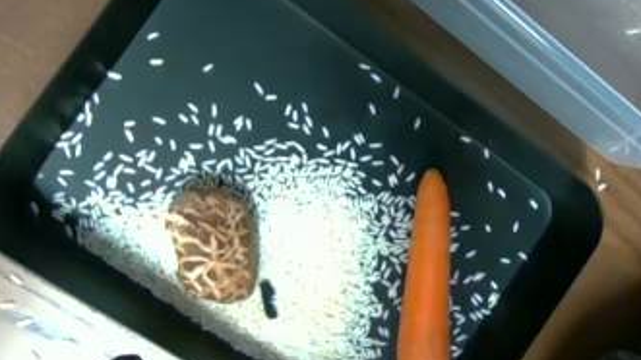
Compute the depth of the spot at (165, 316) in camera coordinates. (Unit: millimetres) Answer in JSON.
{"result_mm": 334}
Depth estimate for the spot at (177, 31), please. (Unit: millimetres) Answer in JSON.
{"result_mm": 327}
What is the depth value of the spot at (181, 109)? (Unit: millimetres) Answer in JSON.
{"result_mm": 331}
